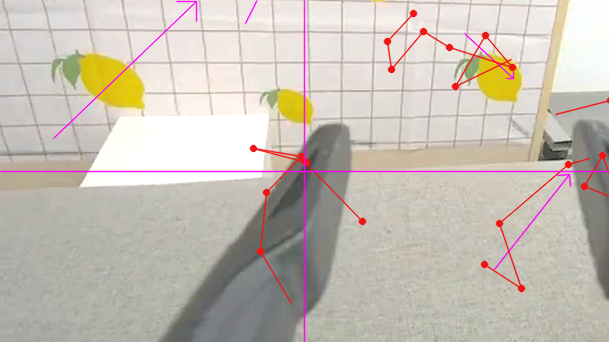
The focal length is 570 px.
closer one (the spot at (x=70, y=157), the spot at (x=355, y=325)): spot at (x=355, y=325)
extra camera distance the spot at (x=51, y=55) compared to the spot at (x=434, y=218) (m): 0.496
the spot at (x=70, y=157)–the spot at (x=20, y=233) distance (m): 0.607
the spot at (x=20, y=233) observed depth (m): 0.381
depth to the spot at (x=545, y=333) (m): 0.276
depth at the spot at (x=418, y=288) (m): 0.312
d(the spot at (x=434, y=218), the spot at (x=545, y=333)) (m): 0.108
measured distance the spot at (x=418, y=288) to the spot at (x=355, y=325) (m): 0.042
